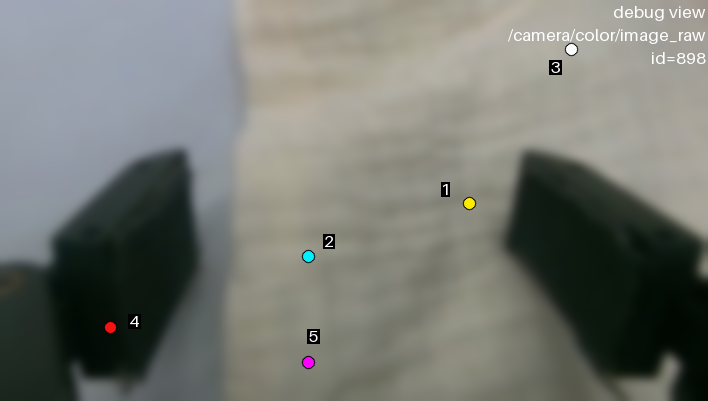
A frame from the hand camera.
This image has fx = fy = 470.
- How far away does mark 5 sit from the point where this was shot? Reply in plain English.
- The camera depth at mark 5 is 9.6 centimeters.
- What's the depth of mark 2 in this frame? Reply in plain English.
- Mark 2 is at a depth of 10.4 centimeters.
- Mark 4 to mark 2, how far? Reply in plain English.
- The direct distance between mark 4 and mark 2 works out to 4.6 centimeters.
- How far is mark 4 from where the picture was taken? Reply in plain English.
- The camera is separated from mark 4 by 6.6 centimeters.
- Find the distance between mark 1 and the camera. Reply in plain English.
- Mark 1 lies at roughly 10.3 centimeters from the camera.
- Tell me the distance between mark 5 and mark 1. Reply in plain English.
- The distance from mark 5 to mark 1 is 4.7 centimeters.
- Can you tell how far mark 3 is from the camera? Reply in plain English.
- From the look of it, mark 3 is 13.5 centimeters from the camera.
